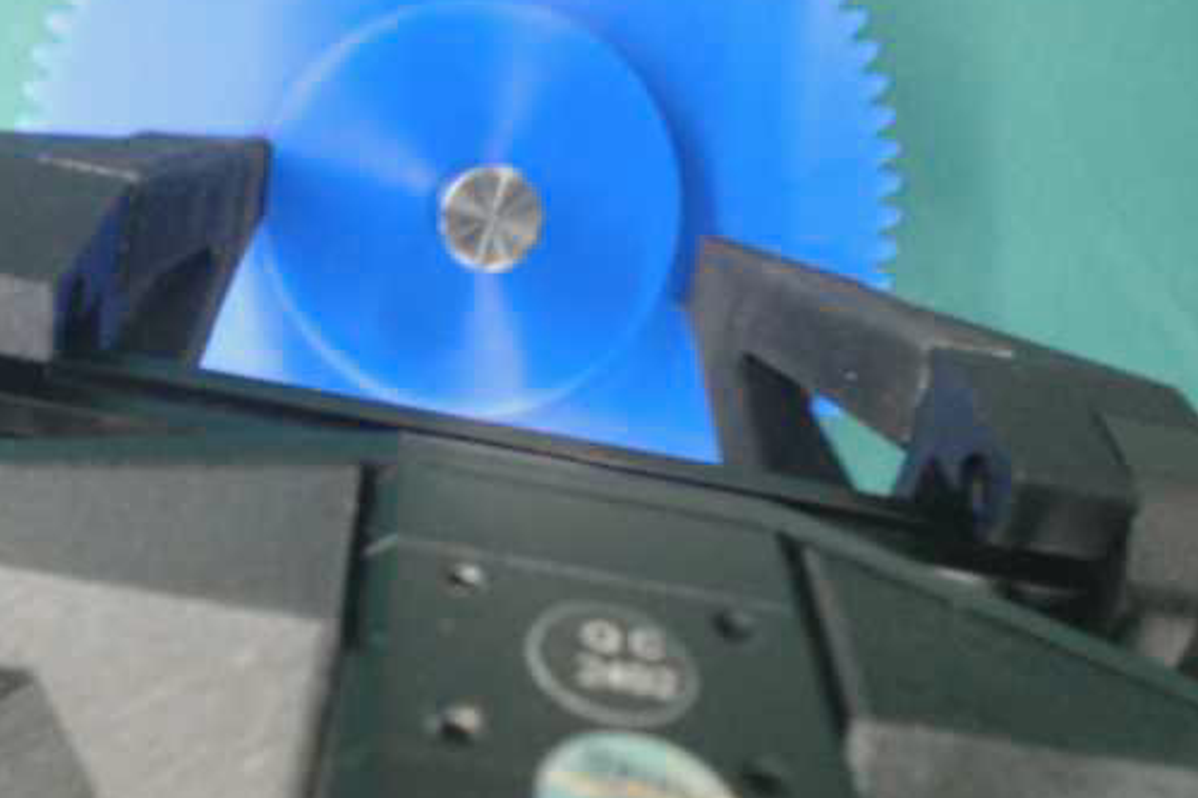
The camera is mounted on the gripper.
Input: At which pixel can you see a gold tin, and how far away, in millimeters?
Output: No gold tin visible.
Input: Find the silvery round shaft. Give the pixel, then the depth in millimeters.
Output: (x=487, y=214), 175 millimetres
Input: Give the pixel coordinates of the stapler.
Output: Stapler not visible.
